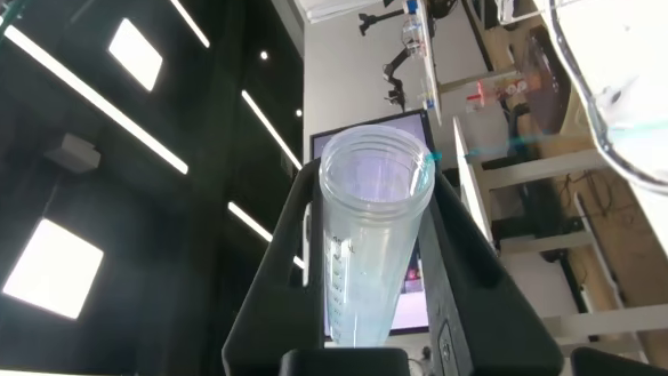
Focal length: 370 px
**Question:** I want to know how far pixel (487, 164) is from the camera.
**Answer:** Close to 322 cm.

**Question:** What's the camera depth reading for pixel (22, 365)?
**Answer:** I'd say 294 cm.

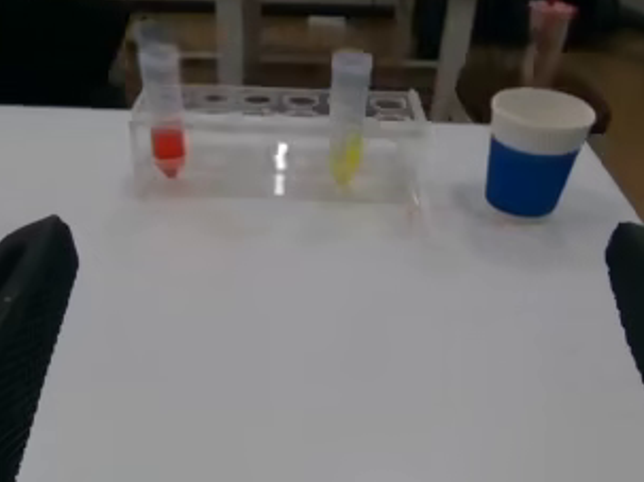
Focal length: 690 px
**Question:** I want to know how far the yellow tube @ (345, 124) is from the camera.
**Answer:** Close to 56 cm.

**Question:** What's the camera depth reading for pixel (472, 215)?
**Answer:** I'd say 58 cm.

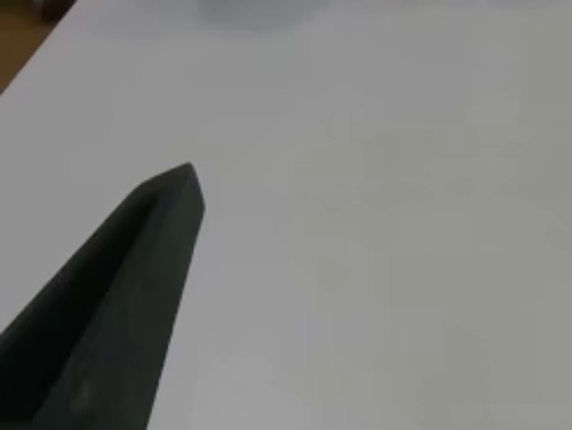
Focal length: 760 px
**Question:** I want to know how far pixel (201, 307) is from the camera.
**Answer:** Close to 31 cm.

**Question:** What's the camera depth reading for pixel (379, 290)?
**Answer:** I'd say 30 cm.

